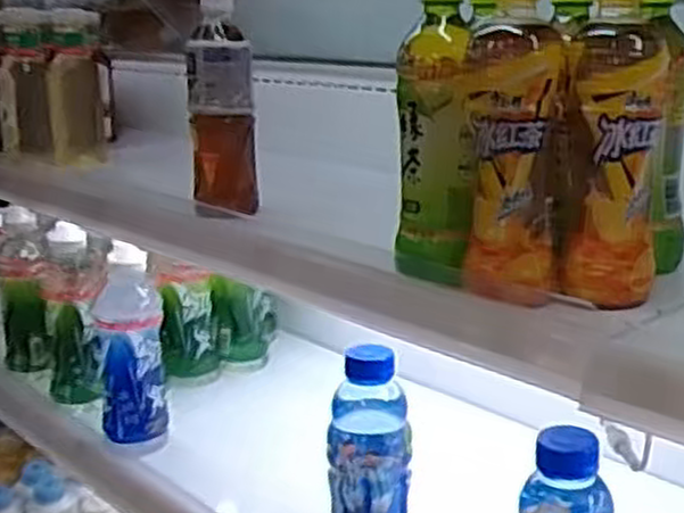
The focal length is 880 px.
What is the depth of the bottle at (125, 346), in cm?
96.6
